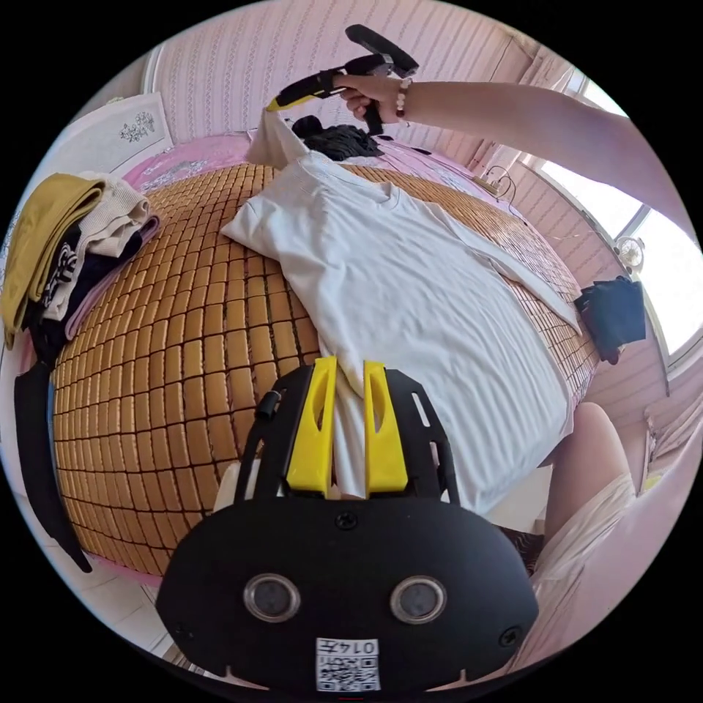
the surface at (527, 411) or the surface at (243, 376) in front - the surface at (243, 376)
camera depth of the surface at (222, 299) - 0.209 m
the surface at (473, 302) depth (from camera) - 0.294 m
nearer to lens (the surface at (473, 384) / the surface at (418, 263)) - the surface at (473, 384)
